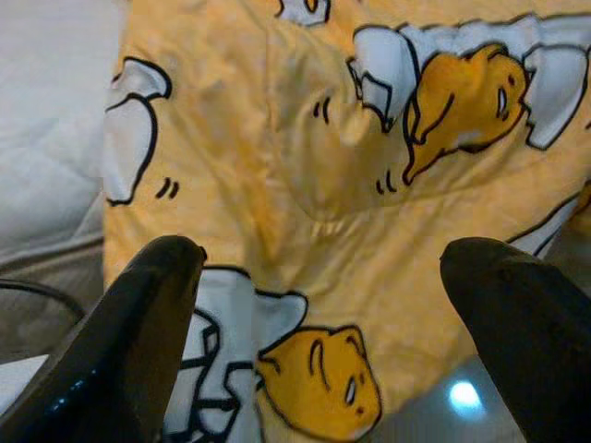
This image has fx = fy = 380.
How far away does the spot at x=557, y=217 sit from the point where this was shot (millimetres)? Roughly 391 millimetres from the viewpoint.
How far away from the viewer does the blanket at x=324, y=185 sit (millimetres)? Estimated at 358 millimetres.
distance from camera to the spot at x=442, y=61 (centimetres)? 37.1 centimetres from the camera.
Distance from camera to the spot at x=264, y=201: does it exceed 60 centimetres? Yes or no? no
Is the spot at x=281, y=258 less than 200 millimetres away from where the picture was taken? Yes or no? no
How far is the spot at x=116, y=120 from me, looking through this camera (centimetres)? About 33.8 centimetres.
